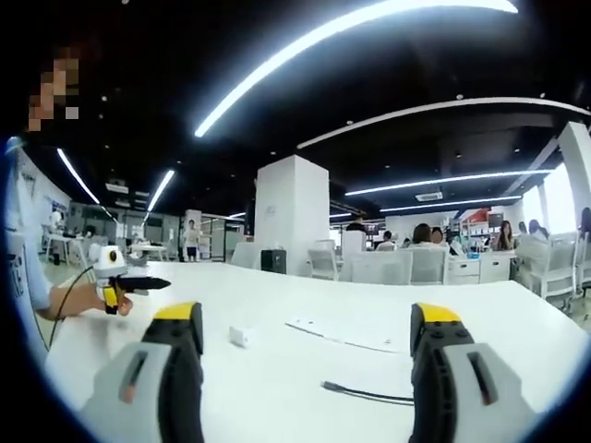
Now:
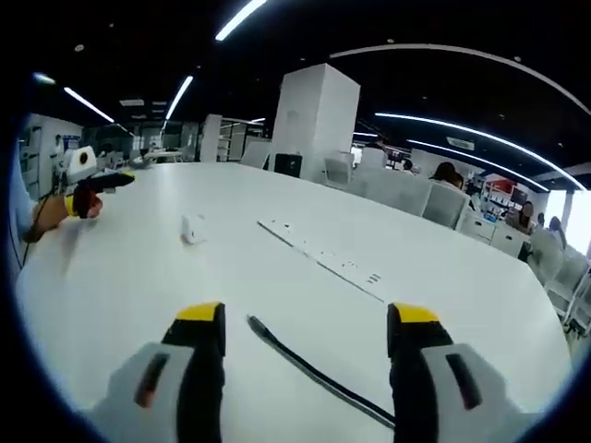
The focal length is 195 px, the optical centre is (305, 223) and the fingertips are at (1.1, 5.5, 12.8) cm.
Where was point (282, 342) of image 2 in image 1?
[349, 389]
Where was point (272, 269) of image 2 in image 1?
[318, 354]
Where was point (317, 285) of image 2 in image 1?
[353, 356]
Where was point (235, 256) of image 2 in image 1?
[286, 350]
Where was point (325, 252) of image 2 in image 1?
[347, 335]
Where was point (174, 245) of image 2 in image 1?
[229, 349]
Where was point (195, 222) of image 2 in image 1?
[245, 332]
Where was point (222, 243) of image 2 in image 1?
[269, 343]
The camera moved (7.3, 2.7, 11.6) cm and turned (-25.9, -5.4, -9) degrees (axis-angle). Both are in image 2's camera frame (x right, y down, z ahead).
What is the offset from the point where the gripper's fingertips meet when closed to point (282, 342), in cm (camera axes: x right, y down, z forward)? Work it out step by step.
In image 1: (349, 389)
Lens distortion: too large to triangulate
Estimated depth ≈ 14.4 cm
Right of the camera ≈ -2.0 cm
Down from the camera ≈ 10.3 cm
From the fingertips = (right, down, depth) − fingertips = (-2.0, 10.3, 14.4) − (1.1, 5.5, 12.8) = (-3.1, 4.8, 1.6) cm
Between the fingers? no
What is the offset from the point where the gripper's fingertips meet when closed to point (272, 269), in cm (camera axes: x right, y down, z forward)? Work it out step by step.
In image 1: (318, 354)
Lens distortion: large, but it has little effect on this depth
Without the rotation = (318, 354) rotated by (25.9, 5.4, 9) degrees = (322, 253)
Shift in x = 322 − 272 = 50 px
Pixels from centre = 322 − 305 = 17 px
Depth = (focal length × move right − pixels from centre × move ahead) / shift = (195 × 7.3 − 17 × 11.6) / 50 = (1423.5 − 197.2) / 50 = 1226.3 / 50 = 24.5 cm
Right of the camera ≈ -4.2 cm
Down from the camera ≈ 6.0 cm
From the fingertips = (right, down, depth) − fingertips = (-4.2, 6.0, 24.5) − (1.1, 5.5, 12.8) = (-5.3, 0.5, 11.7) cm
Between the fingers? no
